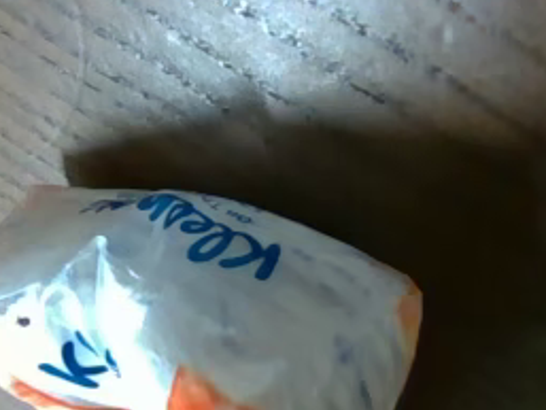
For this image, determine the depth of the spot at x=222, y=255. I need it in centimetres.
7.1
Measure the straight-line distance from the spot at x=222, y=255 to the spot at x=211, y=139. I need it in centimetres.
1.5
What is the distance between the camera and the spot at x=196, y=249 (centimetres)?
7.1
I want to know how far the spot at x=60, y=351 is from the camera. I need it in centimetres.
7.7
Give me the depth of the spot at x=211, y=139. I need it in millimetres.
78
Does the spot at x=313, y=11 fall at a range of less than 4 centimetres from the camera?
no
